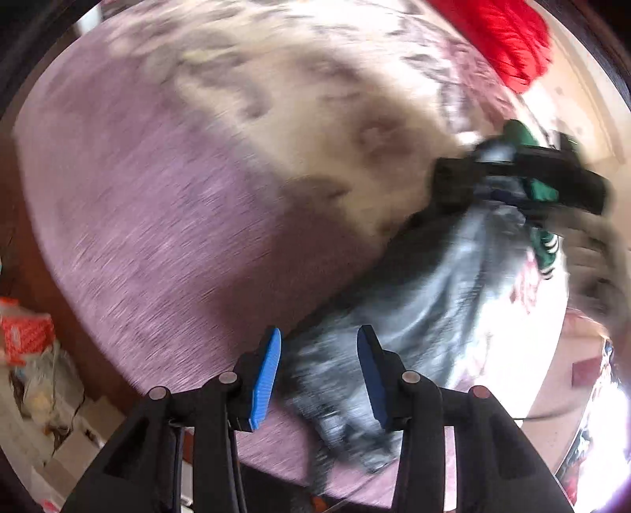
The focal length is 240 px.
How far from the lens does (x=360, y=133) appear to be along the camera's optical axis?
0.822 feet

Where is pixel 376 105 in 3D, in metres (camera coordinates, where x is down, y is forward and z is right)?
(-0.206, 0.258, 0.076)

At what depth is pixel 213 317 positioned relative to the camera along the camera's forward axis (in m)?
0.189

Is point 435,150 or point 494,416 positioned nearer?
point 494,416

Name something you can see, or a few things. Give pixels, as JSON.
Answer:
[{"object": "dark trousers", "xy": [414, 307]}]

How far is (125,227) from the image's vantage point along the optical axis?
6.47 inches

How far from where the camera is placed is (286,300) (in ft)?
0.695

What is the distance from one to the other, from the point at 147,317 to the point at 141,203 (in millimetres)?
100

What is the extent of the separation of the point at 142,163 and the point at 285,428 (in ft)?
0.930

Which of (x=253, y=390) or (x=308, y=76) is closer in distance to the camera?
(x=253, y=390)

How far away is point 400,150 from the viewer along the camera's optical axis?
26.5 centimetres

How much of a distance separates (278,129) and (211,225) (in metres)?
0.117

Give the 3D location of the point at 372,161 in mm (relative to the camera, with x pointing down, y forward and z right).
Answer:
(-118, 252, 63)

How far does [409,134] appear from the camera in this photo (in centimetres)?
27.2

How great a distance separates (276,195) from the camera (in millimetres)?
216

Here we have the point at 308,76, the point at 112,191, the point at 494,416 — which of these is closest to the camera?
the point at 494,416

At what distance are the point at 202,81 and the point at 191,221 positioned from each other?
0.531 feet

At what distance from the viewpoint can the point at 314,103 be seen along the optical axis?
23.1cm
